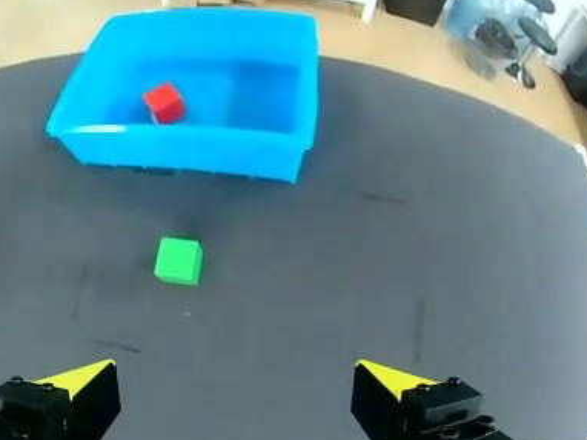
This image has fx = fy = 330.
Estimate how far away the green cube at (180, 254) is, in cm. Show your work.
Real size ~ 3.6 cm
Edge pixels: (175, 284), (183, 237)
Size in the image = sqrt((183 - 175)**2 + (284 - 237)**2) = 48 px
Distance = focal length * real size / size in the image = 330 * 3.6 / 48 = 24.8 cm
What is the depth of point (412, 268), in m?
0.264
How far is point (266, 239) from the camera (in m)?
0.274
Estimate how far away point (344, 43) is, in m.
1.248
